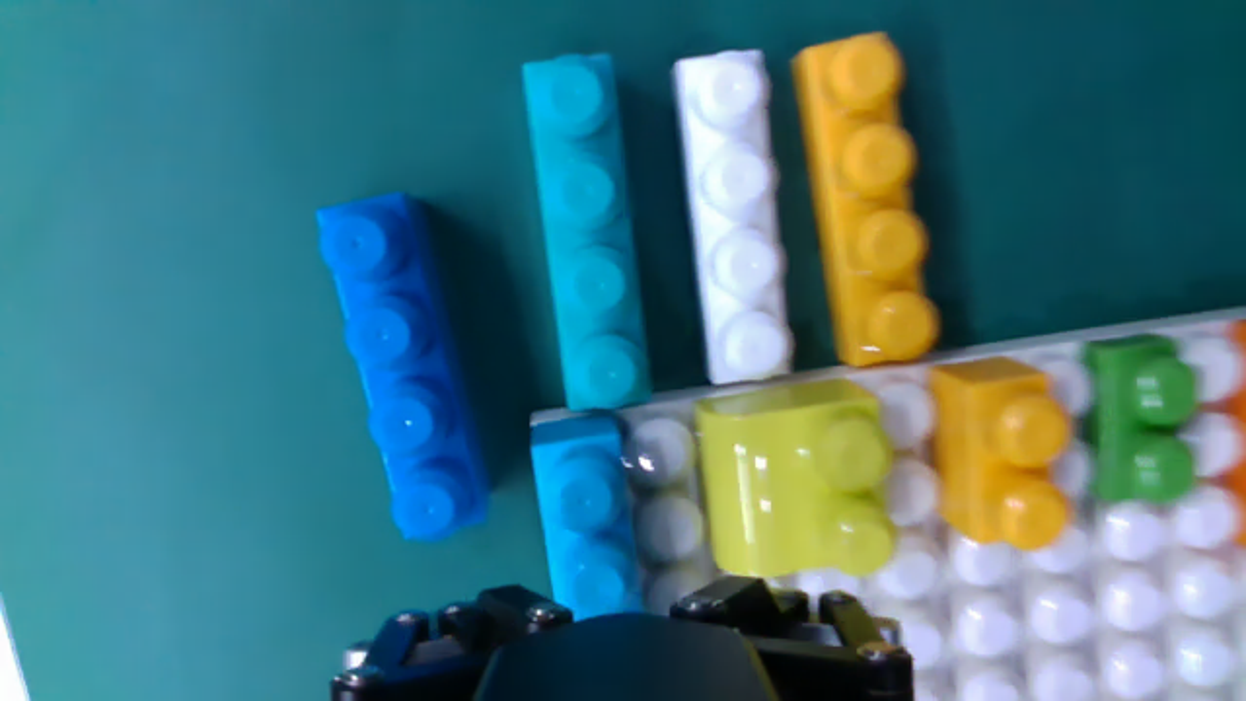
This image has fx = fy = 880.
* **est. length of the orange-yellow brick at <849, 71>:** 0.12 metres
* **the orange-yellow brick at <849, 71> real width:** 0.04 metres
* **the orange-yellow brick at <849, 71> → the blue brick at <374, 230> length:** 0.18 metres
* **camera depth of the orange-yellow brick at <849, 71>:** 0.32 metres
